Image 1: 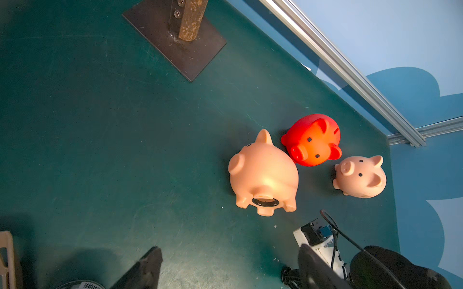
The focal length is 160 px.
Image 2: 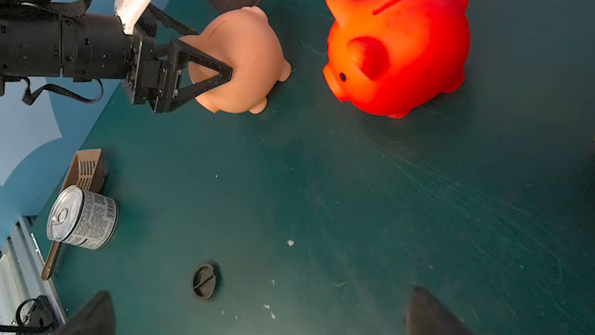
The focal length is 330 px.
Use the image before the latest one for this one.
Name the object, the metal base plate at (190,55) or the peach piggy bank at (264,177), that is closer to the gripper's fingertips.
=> the peach piggy bank
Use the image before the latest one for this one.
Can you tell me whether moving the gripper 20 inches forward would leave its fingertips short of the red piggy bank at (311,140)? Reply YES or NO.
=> NO
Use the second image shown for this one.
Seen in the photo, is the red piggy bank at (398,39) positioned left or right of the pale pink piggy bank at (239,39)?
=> right
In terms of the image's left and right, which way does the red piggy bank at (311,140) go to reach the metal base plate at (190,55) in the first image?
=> left
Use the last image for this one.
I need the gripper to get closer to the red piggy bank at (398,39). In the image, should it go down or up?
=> up
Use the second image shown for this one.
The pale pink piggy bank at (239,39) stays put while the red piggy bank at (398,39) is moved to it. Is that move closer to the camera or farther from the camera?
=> farther
